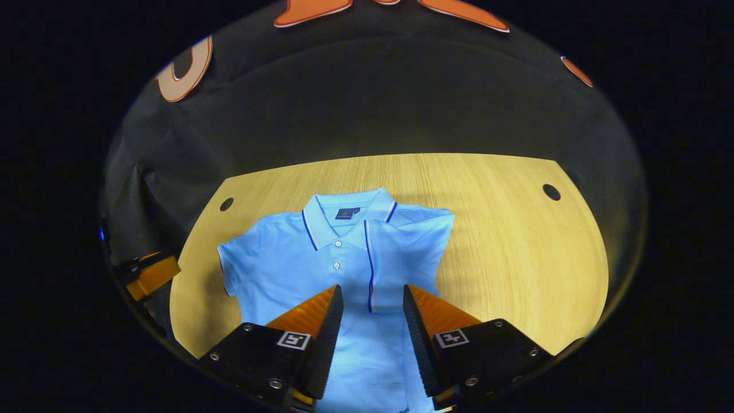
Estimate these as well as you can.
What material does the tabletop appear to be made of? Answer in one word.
Wood
Determine the distance from the table located at (516, 241) to the shirt located at (298, 269). I need it in m. Leave out the unit.
0.343
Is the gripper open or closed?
The gripper is open.
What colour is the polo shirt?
Light blue
